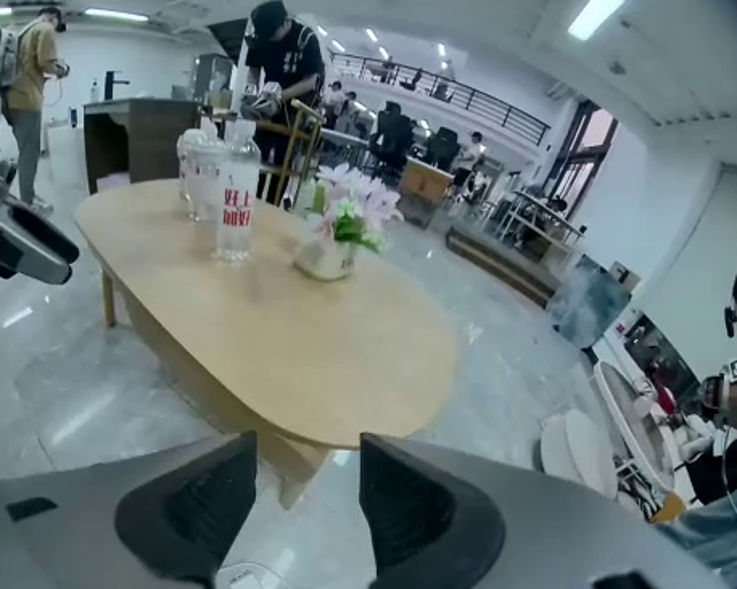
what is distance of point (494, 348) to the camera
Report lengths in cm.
around 148.8 centimeters
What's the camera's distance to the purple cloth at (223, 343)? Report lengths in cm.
There isn't a purple cloth in this view.
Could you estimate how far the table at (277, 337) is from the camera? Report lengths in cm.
around 29.3 centimeters
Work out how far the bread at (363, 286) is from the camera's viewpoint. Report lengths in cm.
I can't spot any bread.
